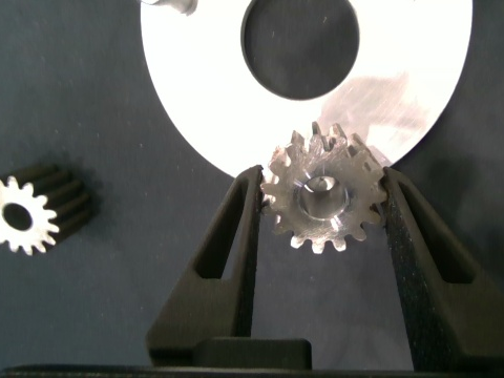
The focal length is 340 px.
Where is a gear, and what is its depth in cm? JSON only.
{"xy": [323, 190], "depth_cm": 11.6}
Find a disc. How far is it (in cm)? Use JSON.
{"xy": [234, 120], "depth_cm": 15.6}
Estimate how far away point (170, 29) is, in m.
0.15
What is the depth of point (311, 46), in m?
0.15
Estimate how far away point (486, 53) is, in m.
0.14
